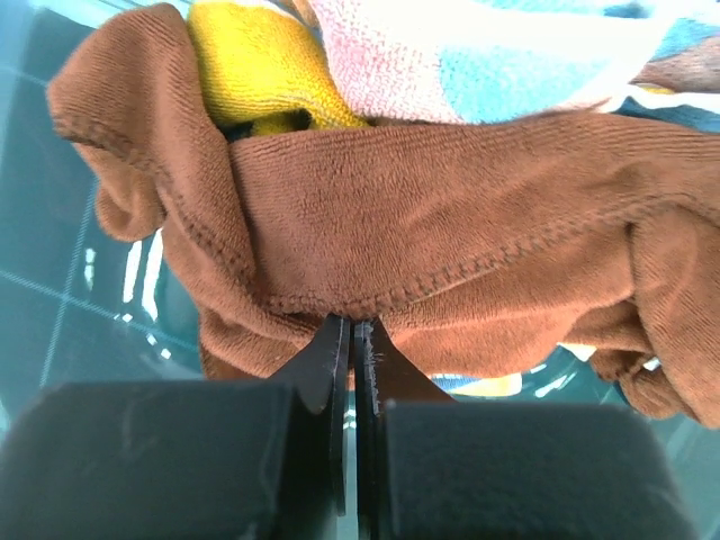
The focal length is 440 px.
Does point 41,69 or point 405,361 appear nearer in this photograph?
point 405,361

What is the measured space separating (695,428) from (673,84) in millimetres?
205

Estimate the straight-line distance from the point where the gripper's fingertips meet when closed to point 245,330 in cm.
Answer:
4.0

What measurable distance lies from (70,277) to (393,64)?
0.726 feet

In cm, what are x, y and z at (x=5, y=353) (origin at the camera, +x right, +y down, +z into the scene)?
(-20.3, 4.8, 24.8)

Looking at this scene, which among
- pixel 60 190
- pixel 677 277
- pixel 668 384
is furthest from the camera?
pixel 60 190

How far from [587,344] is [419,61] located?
0.520ft

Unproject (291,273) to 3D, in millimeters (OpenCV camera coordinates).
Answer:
(-21, 1, 133)

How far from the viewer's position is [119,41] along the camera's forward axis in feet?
0.425

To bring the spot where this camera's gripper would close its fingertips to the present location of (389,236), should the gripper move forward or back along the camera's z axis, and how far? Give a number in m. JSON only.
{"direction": "back", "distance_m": 0.026}

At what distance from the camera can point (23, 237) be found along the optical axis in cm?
23.5

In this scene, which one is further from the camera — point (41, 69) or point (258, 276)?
point (41, 69)

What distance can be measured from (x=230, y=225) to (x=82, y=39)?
0.164 metres

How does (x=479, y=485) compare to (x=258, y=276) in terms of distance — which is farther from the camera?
(x=258, y=276)

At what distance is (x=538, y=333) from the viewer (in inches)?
6.77

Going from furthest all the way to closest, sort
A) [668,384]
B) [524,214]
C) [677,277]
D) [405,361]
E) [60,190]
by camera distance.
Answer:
[60,190]
[668,384]
[677,277]
[524,214]
[405,361]

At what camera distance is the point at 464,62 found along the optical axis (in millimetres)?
102

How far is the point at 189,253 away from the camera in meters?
0.157

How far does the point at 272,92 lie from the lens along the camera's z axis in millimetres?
123

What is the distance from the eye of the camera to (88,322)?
0.798ft

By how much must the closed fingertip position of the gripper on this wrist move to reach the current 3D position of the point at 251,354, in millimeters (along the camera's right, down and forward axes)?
(-38, 13, 12)

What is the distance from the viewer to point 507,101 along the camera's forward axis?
108 millimetres

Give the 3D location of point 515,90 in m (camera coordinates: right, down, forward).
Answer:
(0.037, -0.043, 0.105)

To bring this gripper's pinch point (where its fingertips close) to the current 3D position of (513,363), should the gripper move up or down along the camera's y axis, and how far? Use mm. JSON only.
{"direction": "down", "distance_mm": 21}

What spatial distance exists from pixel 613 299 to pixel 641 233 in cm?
2.5

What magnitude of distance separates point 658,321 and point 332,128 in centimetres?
14.3

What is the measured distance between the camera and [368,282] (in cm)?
12.5
